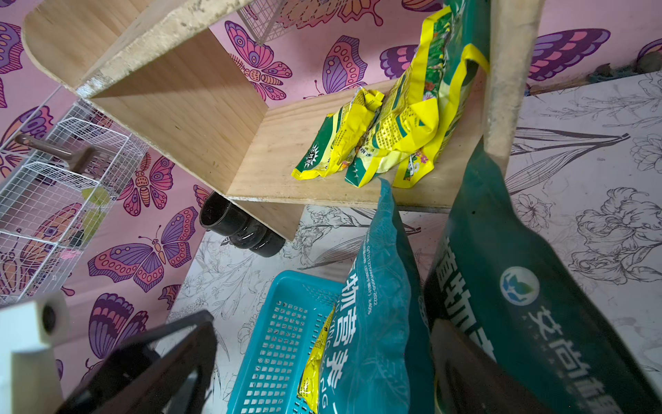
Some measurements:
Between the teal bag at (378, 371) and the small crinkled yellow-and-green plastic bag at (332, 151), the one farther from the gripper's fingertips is the small crinkled yellow-and-green plastic bag.
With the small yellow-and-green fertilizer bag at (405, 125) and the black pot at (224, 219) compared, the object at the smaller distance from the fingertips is the small yellow-and-green fertilizer bag.
